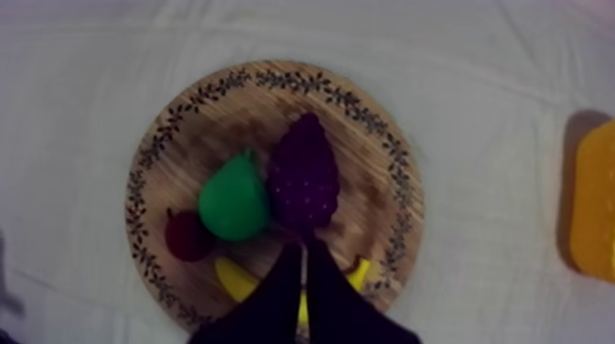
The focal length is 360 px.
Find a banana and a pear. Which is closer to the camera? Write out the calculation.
Banana: at (240, 284), depth ≈ 32.5 cm
Pear: at (233, 202), depth ≈ 29.3 cm
Compare the depths: 29.3 < 32.5
Closer to the camera: pear
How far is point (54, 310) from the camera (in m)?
0.32
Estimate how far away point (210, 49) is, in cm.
35.7
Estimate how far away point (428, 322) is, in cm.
34.5
